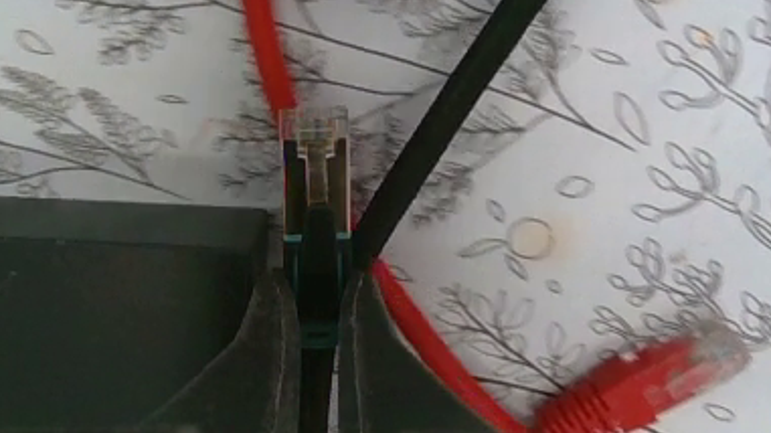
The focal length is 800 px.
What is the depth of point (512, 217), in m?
0.162
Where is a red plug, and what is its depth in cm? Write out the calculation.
Pixel: (626, 393)
Opposite edges: (622, 355), (655, 420)
Span in the image = sqrt((655 - 622)**2 + (420 - 355)**2) = 73 px
Actual span ~ 1.5 cm
Distance from the camera = focal length * actual span / span in the image = 800 * 1.5 / 73 = 16.4 cm
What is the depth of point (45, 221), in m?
0.152
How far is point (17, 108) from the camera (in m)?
0.160
